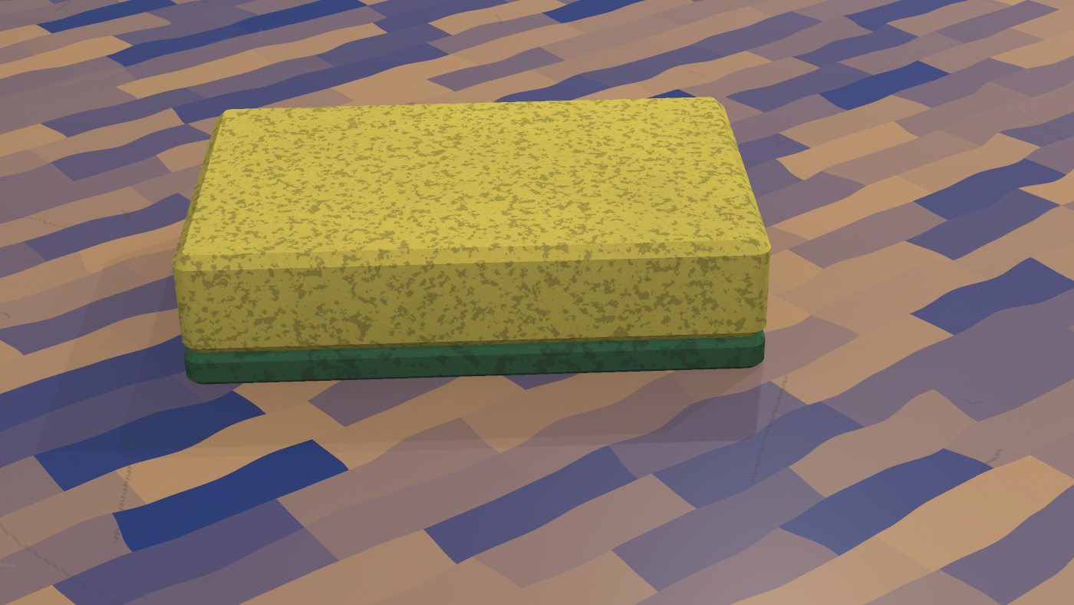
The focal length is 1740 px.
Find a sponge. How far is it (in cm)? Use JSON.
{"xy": [471, 242], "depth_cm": 30.2}
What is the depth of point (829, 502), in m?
0.278
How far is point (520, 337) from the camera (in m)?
0.308
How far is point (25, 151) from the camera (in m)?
0.400
